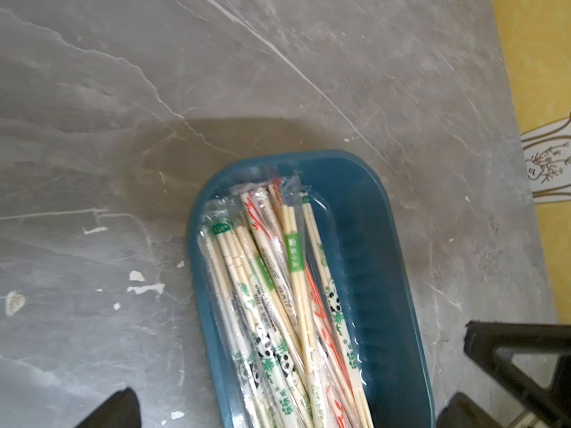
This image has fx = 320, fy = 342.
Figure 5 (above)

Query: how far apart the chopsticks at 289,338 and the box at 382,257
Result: 9.9 centimetres
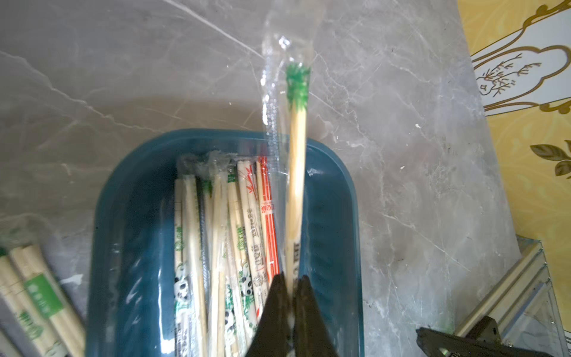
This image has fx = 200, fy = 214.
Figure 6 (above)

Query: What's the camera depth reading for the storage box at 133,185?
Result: 11.5 centimetres
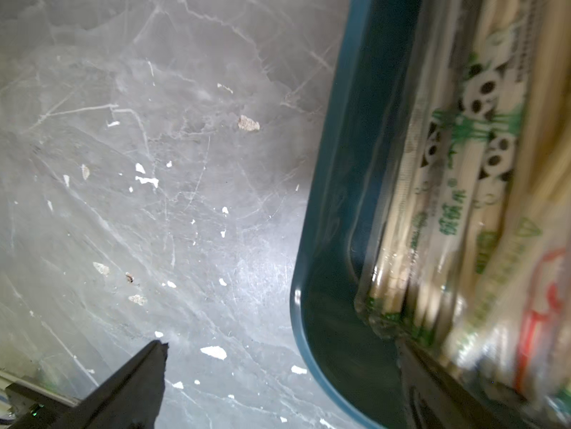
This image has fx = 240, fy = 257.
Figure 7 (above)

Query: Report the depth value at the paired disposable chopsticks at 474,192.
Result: 9.8 centimetres
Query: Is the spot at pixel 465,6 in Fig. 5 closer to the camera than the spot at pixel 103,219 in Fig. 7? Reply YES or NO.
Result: NO
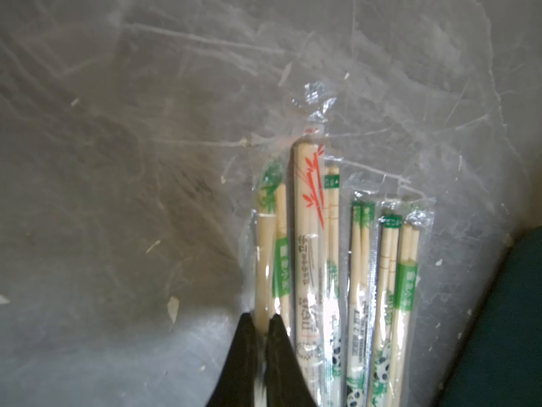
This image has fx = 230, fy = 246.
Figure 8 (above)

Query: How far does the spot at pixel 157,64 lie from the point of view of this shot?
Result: 8.3 centimetres
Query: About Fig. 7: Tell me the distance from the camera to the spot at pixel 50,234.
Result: 24.3 centimetres
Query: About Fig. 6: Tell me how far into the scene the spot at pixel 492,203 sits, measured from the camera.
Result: 33.8 centimetres
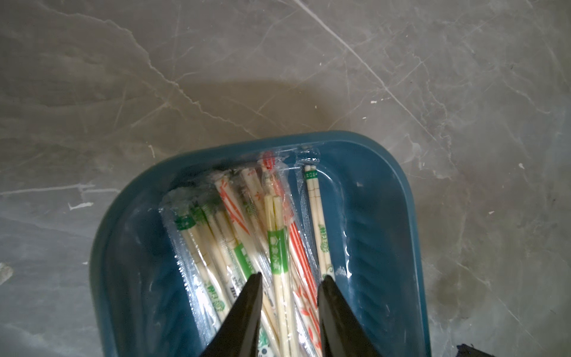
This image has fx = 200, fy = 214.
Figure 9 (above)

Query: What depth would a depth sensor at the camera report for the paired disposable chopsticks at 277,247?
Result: 12.2 centimetres
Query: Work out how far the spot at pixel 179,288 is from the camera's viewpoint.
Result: 13.0 centimetres
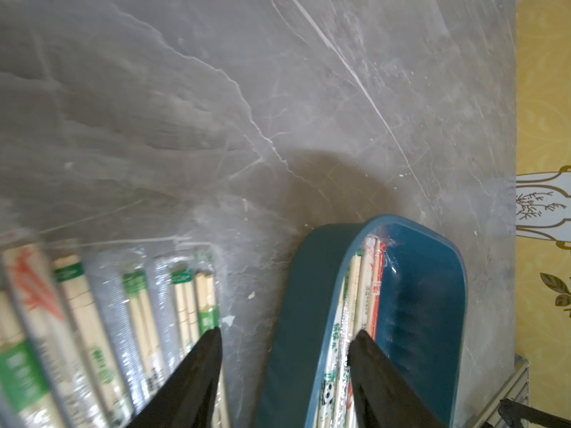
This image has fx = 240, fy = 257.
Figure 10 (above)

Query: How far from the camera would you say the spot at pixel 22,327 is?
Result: 10.9 centimetres
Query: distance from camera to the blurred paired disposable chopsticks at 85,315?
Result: 11.9 centimetres
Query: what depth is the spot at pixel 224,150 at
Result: 15.8 centimetres
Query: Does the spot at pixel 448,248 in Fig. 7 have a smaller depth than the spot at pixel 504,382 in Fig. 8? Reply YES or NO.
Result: YES
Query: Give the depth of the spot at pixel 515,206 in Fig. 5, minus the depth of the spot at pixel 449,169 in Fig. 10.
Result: 16.1 centimetres
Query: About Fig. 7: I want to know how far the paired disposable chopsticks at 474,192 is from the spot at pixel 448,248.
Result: 2.3 centimetres
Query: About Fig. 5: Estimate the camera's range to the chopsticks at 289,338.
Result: 23.9 centimetres
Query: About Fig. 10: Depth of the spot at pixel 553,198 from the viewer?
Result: 47.4 centimetres
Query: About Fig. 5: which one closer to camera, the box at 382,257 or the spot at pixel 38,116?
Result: the spot at pixel 38,116
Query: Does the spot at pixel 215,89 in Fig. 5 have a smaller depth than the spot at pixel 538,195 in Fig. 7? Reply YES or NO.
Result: NO
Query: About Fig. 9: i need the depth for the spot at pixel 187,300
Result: 13.6 centimetres
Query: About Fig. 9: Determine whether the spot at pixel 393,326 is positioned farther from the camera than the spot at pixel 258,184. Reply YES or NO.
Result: YES
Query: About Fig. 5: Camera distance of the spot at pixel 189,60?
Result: 26.2 centimetres
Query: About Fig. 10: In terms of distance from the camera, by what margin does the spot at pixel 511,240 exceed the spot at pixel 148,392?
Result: 32.0 centimetres
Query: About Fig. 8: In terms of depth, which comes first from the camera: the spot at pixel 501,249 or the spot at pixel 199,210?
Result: the spot at pixel 199,210
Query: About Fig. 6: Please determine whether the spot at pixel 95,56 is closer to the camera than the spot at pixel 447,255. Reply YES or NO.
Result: YES
